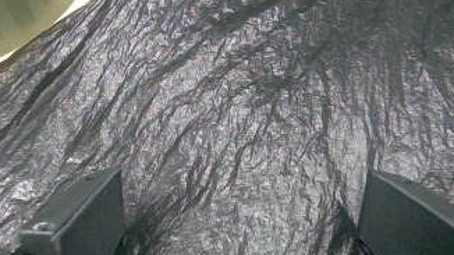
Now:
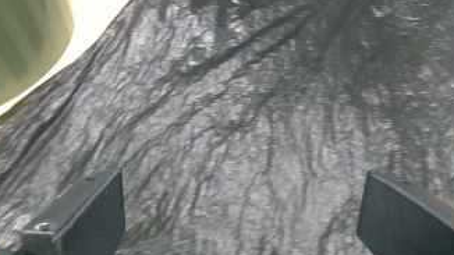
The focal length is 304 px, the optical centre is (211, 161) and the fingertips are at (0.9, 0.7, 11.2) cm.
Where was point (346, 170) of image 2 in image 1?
[422, 138]
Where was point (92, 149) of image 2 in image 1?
[109, 105]
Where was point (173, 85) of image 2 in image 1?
[205, 34]
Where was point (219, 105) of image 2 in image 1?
[260, 58]
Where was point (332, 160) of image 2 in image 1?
[402, 127]
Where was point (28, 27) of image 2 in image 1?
out of view
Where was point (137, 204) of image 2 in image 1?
[163, 172]
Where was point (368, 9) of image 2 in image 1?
out of view
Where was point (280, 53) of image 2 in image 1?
[331, 2]
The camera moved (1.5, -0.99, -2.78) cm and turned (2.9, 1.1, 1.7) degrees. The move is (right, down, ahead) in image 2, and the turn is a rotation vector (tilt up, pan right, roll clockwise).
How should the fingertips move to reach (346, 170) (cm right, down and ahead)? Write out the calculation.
In image 1: (422, 138)
Lens distortion: small
Corrected for the turn = (422, 138) rotated by (-2.9, -1.1, -1.7) degrees = (412, 148)
Shift in x = 412 − 346 = 66 px
Pixels from centre = 412 − 211 = 201 px
Depth = (focal length × move right − pixels from centre × move ahead) / shift = (304 × 1.5 − 201 × (-2.78)) / 66 = (456 − (-558.78)) / 66 = 1014.78 / 66 = 15.4 cm
Right of the camera = (x − centre x) × depth / focal length = (346 − 211) × 15.4 / 304 = 6.8 cm
Down from the camera = (y − centre y) × depth / focal length = (170 − 161) × 15.4 / 304 = 0.5 cm
Offset = (right, down, depth) − fingertips = (6.8, 0.5, 15.4) − (0.9, 0.7, 11.2) = (5.9, -0.2, 4.2) cm
If I closed now, would that point be between the fingertips? no
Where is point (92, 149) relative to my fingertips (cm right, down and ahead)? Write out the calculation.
In image 1: (109, 105)
Lens distortion: small
Corrected for the turn = (109, 105) rotated by (-2.9, -1.1, -1.7) degrees = (102, 124)
Shift in y = 124 − 149 = -25 px
Pixels from centre = 124 − 161 = -37 px
Depth = (focal length × move down − pixels from centre × move ahead) / shift = (304 × (-0.99) − (-37) × (-2.78)) / (-25) = (-300.96 − 102.86) / (-25) = -403.82 / (-25) = 16.2 cm
Right of the camera = (x − centre x) × depth / focal length = (92 − 211) × 16.2 / 304 = -6.3 cm
Down from the camera = (y − centre y) × depth / focal length = (149 − 161) × 16.2 / 304 = -0.6 cm
Offset = (right, down, depth) − fingertips = (-6.3, -0.6, 16.2) − (0.9, 0.7, 11.2) = (-7.2, -1.3, 5.0) cm
If I closed now, would that point be between the fingertips? no
